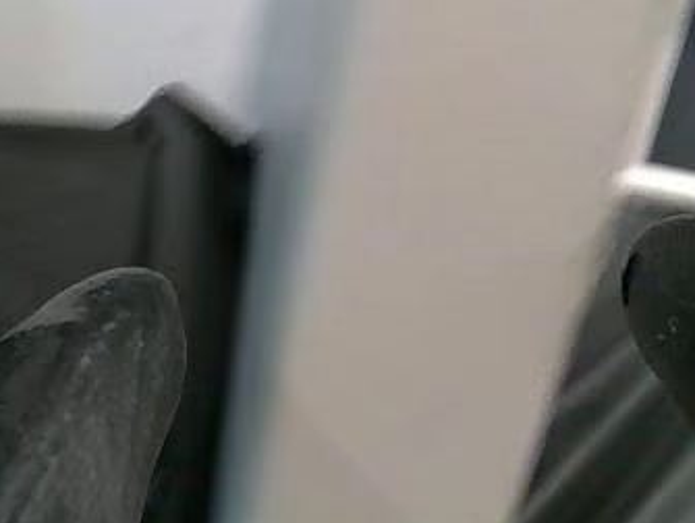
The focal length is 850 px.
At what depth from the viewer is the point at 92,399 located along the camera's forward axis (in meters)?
0.072

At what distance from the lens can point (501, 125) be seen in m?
0.116

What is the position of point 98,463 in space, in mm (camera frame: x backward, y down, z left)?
(-74, 17, 21)

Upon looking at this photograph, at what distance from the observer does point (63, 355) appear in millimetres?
75

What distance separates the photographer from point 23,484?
0.063m

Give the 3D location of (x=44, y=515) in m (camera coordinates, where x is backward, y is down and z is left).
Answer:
(-0.064, 0.019, 0.023)

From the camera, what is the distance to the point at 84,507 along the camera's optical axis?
7.1 centimetres

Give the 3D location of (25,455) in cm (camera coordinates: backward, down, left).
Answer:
(-6.4, 1.5, 2.4)

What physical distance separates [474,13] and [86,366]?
68mm

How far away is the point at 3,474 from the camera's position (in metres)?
0.063

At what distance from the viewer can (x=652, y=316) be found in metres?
0.100

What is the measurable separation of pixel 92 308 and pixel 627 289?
0.067m

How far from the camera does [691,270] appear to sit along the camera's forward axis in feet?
0.297

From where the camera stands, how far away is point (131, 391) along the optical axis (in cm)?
8.2
